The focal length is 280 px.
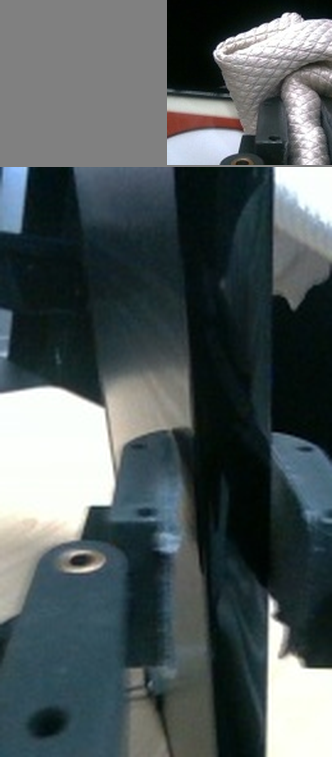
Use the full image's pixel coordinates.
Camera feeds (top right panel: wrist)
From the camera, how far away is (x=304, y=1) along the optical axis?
5.110ft

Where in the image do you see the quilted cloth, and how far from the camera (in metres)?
(322, 77), 0.091 metres

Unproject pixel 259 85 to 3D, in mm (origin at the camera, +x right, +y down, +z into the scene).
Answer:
(4, 1, 93)

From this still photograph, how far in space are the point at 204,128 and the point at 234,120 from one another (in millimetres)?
19

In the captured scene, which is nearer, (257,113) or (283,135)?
(283,135)

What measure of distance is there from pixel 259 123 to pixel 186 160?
6.2 cm

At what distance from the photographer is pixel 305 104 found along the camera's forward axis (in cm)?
9.2

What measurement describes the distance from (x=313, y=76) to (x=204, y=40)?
4.506ft

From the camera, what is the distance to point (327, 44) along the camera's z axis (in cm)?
8.5

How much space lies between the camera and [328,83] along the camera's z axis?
0.301 ft

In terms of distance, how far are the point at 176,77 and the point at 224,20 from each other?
0.37 m

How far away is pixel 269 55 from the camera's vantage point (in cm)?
8.8

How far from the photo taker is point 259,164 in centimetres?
6.9

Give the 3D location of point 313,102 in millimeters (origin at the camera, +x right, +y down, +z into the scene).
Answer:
(22, 7, 93)

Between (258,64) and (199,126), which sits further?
(199,126)

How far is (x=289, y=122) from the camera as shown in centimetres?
9.1

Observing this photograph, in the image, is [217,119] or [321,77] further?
[217,119]

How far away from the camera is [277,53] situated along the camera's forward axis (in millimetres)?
87
